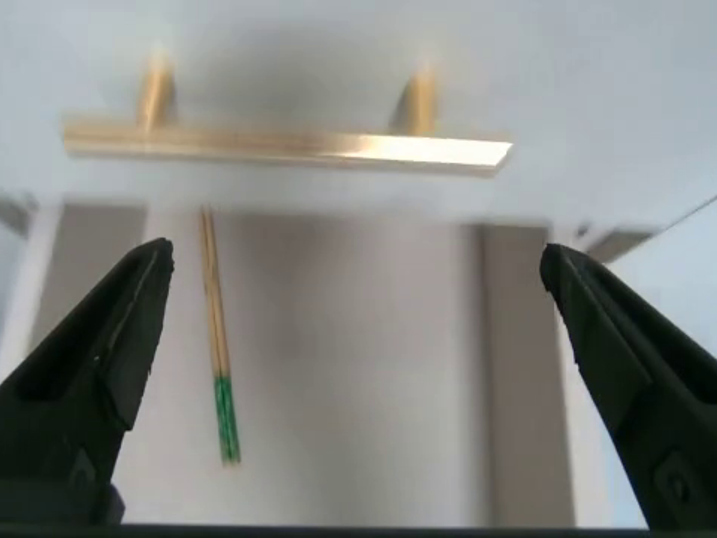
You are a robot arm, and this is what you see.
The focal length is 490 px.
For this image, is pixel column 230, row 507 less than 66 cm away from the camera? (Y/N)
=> Y
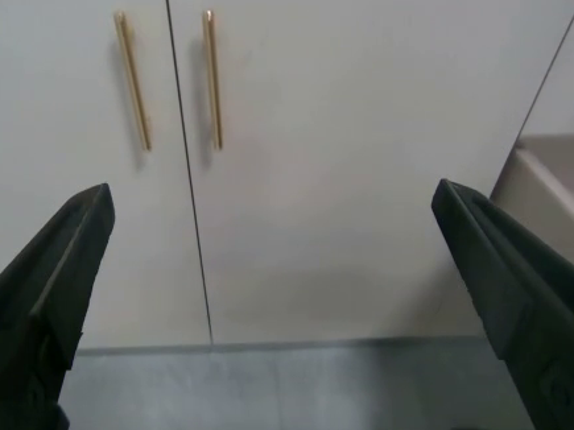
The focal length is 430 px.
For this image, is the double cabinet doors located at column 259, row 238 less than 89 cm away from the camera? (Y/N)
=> Y
